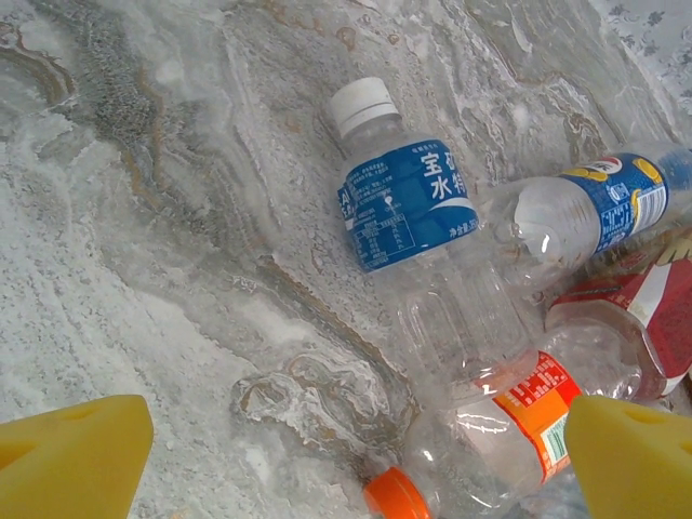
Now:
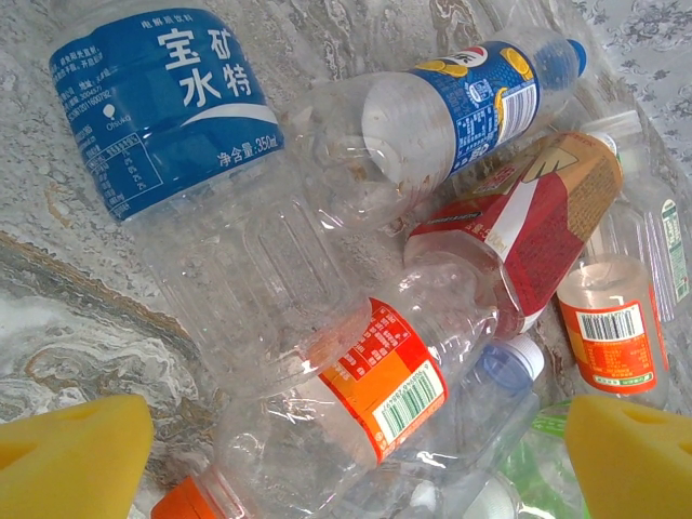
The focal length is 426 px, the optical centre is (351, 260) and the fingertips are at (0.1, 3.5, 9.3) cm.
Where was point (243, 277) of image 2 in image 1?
[451, 316]
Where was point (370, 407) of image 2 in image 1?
[538, 429]
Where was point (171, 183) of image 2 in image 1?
[419, 246]
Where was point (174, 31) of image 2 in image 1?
[429, 154]
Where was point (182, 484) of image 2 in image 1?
[383, 474]
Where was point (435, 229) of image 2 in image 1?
[578, 299]
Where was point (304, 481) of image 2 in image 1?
[486, 481]
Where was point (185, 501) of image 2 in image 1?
[392, 481]
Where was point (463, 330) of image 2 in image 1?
[610, 382]
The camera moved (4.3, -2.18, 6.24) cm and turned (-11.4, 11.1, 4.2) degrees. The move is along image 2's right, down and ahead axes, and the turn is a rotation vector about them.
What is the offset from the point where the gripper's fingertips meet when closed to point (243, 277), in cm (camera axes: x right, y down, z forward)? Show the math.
In image 1: (451, 316)
Lens distortion: small
Without the rotation = (451, 316) rotated by (11.4, -11.1, -4.2) degrees = (367, 226)
Shift in x = 367 - 243 = 124 px
Pixels from centre = 367 - 351 = 16 px
Depth = (focal length · move right - pixels from centre · move ahead) / shift = (426 · 4.3 - 16 · 6.24) / 124 = (1831.8 - 99.84) / 124 = 1731.96 / 124 = 14.0 cm
Right of the camera = (x - centre x) · depth / focal length = (243 - 351) · 14.0 / 426 = -3.5 cm
Down from the camera = (y - centre y) · depth / focal length = (277 - 260) · 14.0 / 426 = 0.6 cm
From the fingertips = (right, down, depth) - fingertips = (-3.5, 0.6, 14.0) - (0.1, 3.5, 9.3) = (-3.6, -2.9, 4.7) cm
Between the fingers? no
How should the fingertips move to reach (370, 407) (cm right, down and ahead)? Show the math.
In image 1: (538, 429)
Lens distortion: small
Without the rotation = (538, 429) rotated by (11.4, -11.1, -4.2) degrees = (447, 320)
Shift in y = 320 - 407 = -87 px
Pixels from centre = 320 - 260 = 60 px
Depth = (focal length · move down - pixels from centre · move ahead) / shift = (426 · (-2.18) - 60 · 6.24) / (-87) = (-928.68 - 374.4) / (-87) = -1303.08 / (-87) = 15.0 cm
Right of the camera = (x - centre x) · depth / focal length = (370 - 351) · 15.0 / 426 = 0.7 cm
Down from the camera = (y - centre y) · depth / focal length = (407 - 260) · 15.0 / 426 = 5.2 cm
From the fingertips = (right, down, depth) - fingertips = (0.7, 5.2, 15.0) - (0.1, 3.5, 9.3) = (0.6, 1.7, 5.7) cm
Between the fingers? no
